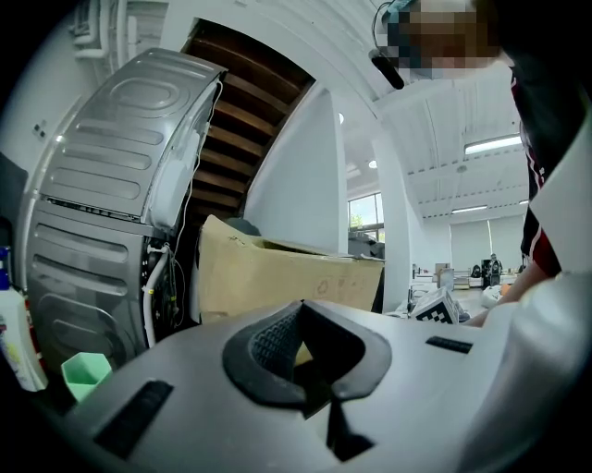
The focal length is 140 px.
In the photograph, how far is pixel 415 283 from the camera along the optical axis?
1.83 m

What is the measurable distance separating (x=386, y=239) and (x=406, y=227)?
23.4cm

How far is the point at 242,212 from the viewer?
2.12 meters

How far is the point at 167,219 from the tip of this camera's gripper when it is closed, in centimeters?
59.0

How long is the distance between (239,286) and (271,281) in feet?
0.18

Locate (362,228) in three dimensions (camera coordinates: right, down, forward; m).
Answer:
(2.789, -0.261, 5.707)

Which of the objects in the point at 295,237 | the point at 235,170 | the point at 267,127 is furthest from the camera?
the point at 235,170

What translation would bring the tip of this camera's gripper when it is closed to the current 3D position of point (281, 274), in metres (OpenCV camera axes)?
(-0.036, 0.017, 0.128)

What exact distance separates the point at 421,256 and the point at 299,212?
6.25m

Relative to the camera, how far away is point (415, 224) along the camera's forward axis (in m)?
4.93

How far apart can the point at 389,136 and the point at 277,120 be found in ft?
4.44

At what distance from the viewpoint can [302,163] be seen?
1.13 meters

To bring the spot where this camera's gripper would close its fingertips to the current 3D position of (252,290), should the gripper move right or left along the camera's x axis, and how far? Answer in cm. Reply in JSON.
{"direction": "left", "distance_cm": 8.0}

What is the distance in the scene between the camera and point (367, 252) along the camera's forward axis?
3.925 feet

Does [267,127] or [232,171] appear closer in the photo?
[267,127]

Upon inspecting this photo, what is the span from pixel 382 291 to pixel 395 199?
3.185 ft

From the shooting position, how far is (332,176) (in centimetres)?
84.1

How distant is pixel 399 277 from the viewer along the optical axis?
112.4cm

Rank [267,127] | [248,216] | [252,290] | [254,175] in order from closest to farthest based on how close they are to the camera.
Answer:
1. [252,290]
2. [267,127]
3. [254,175]
4. [248,216]

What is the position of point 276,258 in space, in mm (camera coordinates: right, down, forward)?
(-36, 40, 232)

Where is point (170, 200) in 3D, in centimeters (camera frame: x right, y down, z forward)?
(-46.5, -12.4, 40.1)

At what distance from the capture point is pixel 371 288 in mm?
433

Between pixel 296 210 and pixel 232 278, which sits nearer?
pixel 232 278

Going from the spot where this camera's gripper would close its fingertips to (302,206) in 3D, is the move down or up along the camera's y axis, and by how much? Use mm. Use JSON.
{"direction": "up", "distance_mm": 267}

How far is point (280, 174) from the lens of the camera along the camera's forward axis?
1.41m

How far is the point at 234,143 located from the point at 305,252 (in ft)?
4.87

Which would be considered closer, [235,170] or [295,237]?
[295,237]
